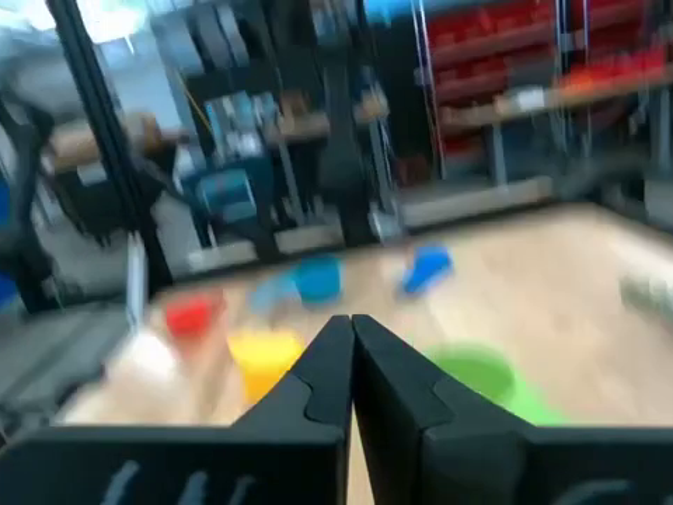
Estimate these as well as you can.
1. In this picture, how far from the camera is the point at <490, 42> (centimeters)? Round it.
About 374 centimeters
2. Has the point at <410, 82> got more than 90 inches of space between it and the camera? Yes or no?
Yes
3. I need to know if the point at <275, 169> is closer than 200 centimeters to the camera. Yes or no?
No
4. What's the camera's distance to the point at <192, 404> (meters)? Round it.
About 0.43 meters
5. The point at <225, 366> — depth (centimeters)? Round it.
About 48 centimeters
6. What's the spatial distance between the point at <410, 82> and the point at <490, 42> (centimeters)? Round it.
About 68 centimeters
